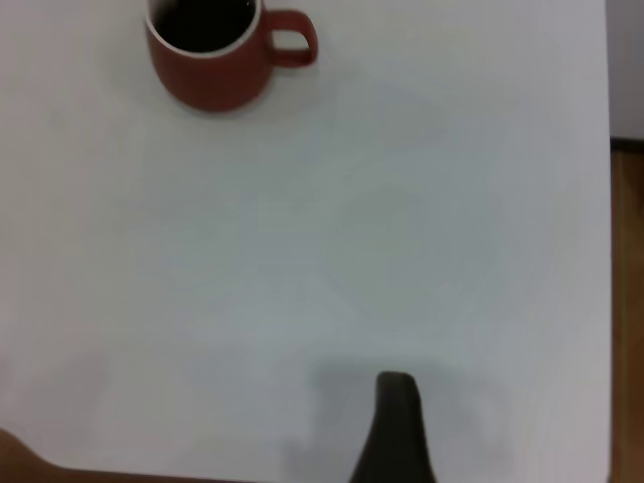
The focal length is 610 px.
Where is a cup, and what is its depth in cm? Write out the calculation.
Pixel: (206, 75)
Endpoints: (151, 55), (316, 55)
Size in the image = 316 - 151 = 165 px
True size ~ 12.7 cm
Distance = focal length * true size / size in the image = 610 * 12.7 / 165 = 47.0 cm
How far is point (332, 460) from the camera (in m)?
0.455
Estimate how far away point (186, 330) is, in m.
0.467
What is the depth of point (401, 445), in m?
0.095
